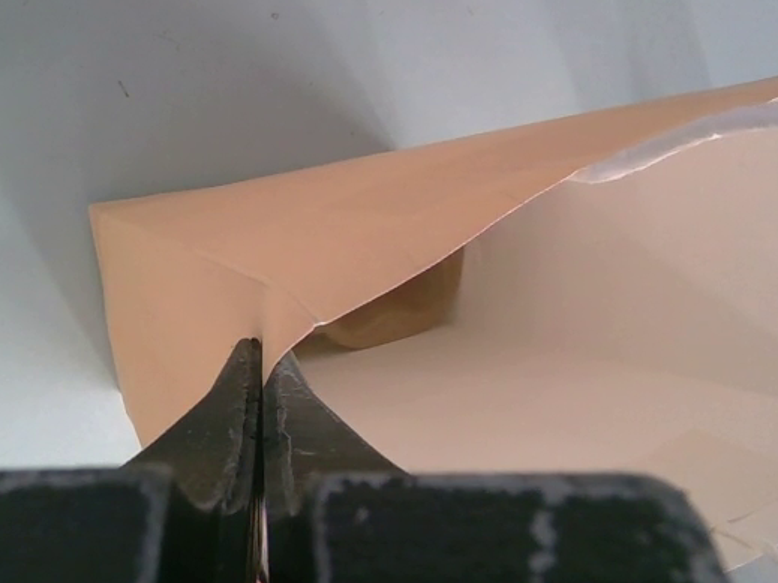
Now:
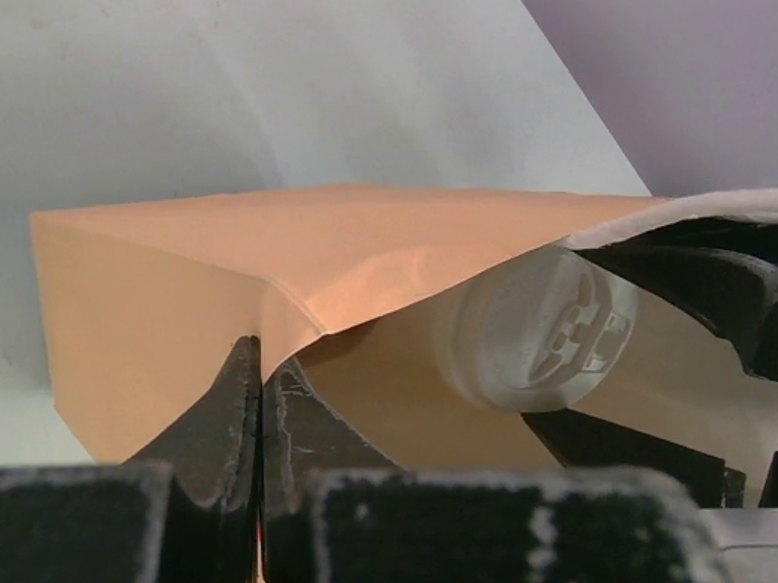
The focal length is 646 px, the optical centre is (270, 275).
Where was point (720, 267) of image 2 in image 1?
moved
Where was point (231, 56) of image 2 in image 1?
out of view
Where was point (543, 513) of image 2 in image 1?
on the gripper
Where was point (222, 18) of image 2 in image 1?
out of view
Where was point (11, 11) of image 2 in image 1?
out of view
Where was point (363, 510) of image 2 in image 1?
on the gripper
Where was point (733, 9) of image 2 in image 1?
out of view
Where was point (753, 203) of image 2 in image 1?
moved
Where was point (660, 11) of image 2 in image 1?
out of view
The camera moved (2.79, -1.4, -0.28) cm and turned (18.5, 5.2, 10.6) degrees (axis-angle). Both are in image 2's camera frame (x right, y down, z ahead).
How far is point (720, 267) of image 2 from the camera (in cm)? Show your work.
Same point in image 1: it moved, so can't triangulate
Depth ≈ 16.4 cm
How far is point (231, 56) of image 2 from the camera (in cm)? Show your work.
Same point in image 1: out of view, so can't triangulate
Depth ≈ 50.7 cm
